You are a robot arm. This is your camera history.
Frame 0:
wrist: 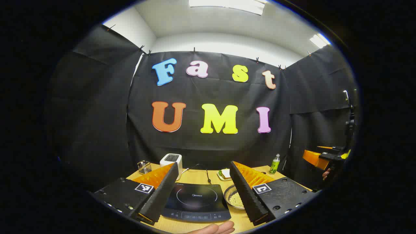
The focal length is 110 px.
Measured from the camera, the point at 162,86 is 913 mm away.
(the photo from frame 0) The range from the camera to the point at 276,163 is 568 mm.
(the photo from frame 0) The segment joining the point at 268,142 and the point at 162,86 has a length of 1206 mm.
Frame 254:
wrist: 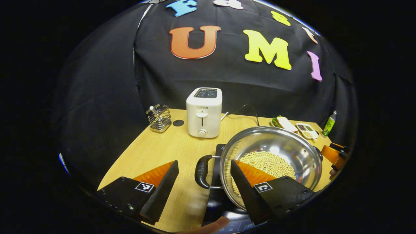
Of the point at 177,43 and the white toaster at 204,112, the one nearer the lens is the white toaster at 204,112.
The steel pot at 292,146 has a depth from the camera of 218 mm.
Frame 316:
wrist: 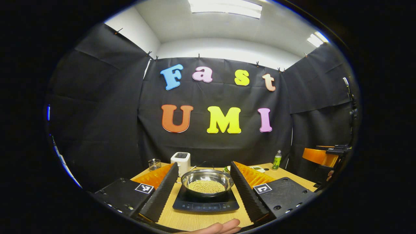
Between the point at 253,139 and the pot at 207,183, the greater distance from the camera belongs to the point at 253,139.
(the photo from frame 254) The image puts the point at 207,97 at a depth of 346 mm.
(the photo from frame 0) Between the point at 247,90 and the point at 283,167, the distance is 1072 mm.
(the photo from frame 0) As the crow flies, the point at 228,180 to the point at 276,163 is 376 mm.
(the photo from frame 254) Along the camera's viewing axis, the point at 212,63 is 502 mm out.
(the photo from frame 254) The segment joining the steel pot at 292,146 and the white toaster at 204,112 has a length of 305 mm.
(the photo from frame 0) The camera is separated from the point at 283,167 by 811 mm.
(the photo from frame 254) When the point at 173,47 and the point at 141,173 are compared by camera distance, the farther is the point at 173,47.
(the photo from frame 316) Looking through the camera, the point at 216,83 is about 1032 mm away.
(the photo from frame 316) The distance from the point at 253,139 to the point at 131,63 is 1602 mm.
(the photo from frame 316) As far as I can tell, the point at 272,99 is 953 mm from the camera.
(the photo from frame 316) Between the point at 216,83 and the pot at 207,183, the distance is 995 mm.
